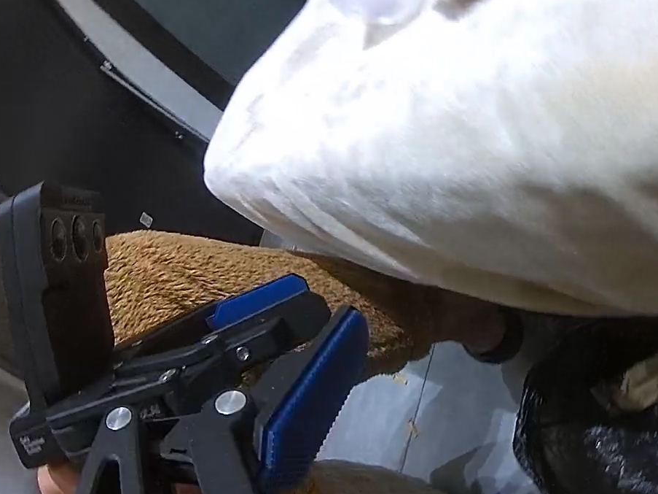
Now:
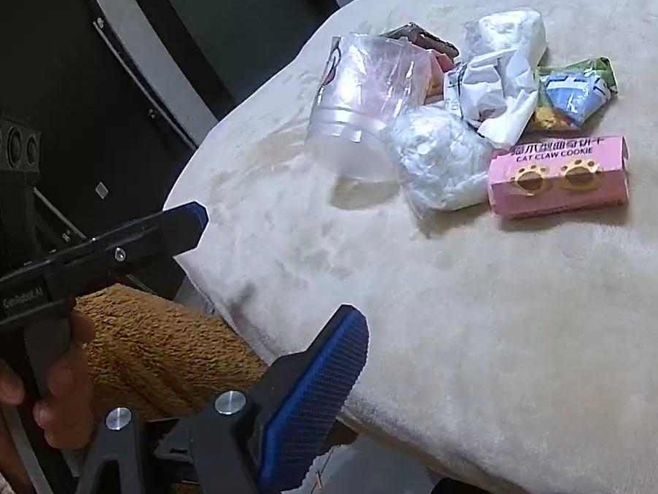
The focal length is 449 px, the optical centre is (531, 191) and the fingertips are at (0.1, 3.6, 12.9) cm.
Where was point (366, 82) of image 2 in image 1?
out of view
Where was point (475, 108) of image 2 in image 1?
out of view
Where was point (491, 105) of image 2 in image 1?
out of view
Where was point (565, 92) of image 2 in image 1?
out of view
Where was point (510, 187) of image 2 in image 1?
out of view
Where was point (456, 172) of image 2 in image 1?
out of view
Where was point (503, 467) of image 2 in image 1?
[570, 168]
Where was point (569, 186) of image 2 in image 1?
out of view
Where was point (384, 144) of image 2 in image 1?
out of view
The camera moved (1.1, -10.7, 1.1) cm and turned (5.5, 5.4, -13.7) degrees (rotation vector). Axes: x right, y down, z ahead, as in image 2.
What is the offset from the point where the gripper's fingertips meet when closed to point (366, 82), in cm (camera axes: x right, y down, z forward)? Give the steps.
Match in image 1: out of view, so can't triangulate
Depth ≈ 23.8 cm
Right of the camera ≈ -9.4 cm
Down from the camera ≈ -6.2 cm
Offset = (right, down, depth) − fingertips = (-9.4, -6.2, 23.8) − (0.1, 3.6, 12.9) = (-9.5, -9.8, 10.9) cm
Would the fingertips close on that exact spot? no
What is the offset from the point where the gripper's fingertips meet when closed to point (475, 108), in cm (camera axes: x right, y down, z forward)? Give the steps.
Match in image 1: out of view, so can't triangulate
Depth ≈ 21.5 cm
Right of the camera = (x − centre x) × depth / focal length = (475 − 531) × 21.5 / 449 = -2.7 cm
Down from the camera = (y − centre y) × depth / focal length = (108 − 191) × 21.5 / 449 = -4.0 cm
Offset = (right, down, depth) − fingertips = (-2.7, -4.0, 21.5) − (0.1, 3.6, 12.9) = (-2.8, -7.6, 8.6) cm
Would the fingertips close on that exact spot? no
